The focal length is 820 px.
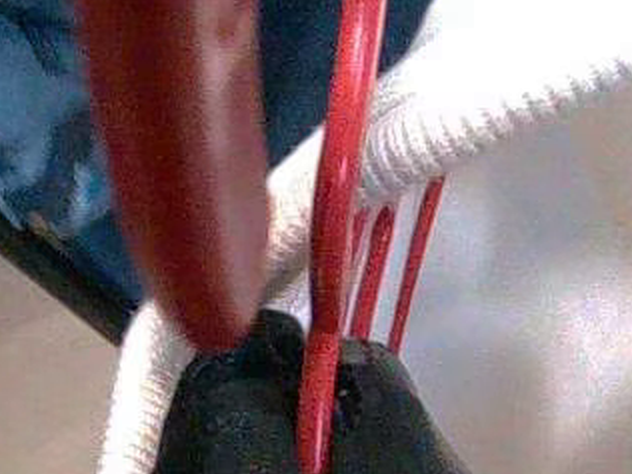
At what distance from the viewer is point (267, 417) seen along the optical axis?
2.75 inches

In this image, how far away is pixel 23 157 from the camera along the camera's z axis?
15.35 inches

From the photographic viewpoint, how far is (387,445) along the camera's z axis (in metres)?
0.067

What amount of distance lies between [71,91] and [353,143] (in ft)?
1.205

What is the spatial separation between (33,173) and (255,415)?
33.2 centimetres

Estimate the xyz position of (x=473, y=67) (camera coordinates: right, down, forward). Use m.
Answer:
(0.015, -0.017, 0.085)

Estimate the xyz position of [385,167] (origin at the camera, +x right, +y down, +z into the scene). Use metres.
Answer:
(0.007, -0.007, 0.085)

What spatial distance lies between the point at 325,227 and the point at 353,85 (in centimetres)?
1.3

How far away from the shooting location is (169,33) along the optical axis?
0.080 metres

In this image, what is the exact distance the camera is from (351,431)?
0.227 ft

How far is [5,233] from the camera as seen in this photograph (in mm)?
376

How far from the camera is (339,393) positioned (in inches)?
2.92

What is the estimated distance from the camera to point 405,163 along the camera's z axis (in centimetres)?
8.4

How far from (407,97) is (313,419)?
0.117ft

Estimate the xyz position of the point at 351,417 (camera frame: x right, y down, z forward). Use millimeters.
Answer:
(3, 16, 71)

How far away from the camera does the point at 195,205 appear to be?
8.1cm
